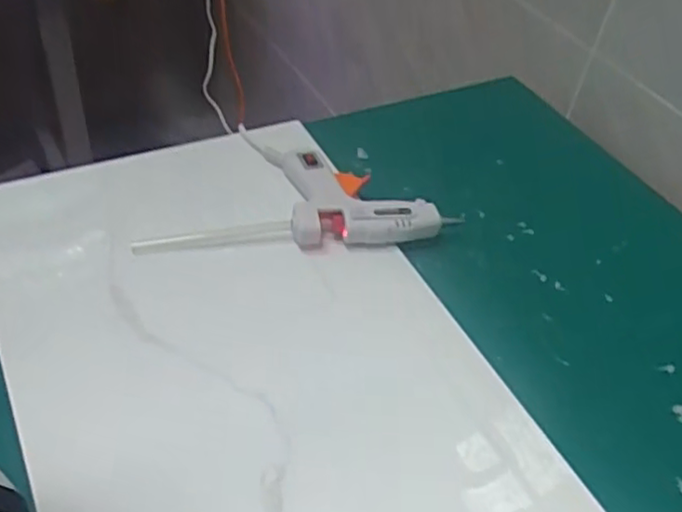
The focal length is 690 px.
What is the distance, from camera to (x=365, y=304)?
51.1 centimetres

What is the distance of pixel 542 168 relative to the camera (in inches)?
27.42

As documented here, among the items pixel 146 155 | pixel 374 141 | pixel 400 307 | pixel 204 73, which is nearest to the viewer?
pixel 400 307

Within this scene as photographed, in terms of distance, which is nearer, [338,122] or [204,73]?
[338,122]

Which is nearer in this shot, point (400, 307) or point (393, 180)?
point (400, 307)

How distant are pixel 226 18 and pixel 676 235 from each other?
114.6 centimetres

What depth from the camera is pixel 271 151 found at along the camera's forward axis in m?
0.61

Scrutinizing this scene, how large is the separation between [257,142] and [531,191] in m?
0.30

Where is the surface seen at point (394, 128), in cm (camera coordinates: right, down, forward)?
(5.4, -13.0, 70.2)

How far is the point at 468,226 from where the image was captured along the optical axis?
1.889 ft

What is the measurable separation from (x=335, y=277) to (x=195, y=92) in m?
1.16

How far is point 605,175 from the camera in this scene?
0.68 m

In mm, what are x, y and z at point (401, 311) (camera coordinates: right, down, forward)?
(45, 41, 505)

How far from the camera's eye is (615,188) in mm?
689

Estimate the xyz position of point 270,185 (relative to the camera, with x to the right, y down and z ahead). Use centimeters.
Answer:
(-6.0, -6.0, 58.6)

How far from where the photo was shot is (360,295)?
1.693 ft

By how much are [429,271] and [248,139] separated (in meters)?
0.21

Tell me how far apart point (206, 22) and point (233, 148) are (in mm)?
913

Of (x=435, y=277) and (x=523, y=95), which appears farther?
(x=523, y=95)

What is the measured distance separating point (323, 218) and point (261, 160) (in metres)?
0.10

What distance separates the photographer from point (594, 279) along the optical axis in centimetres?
55.6

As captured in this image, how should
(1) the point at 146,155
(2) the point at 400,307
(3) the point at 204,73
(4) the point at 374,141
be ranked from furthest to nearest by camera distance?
(3) the point at 204,73 → (4) the point at 374,141 → (1) the point at 146,155 → (2) the point at 400,307

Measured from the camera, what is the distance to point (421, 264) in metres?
0.56
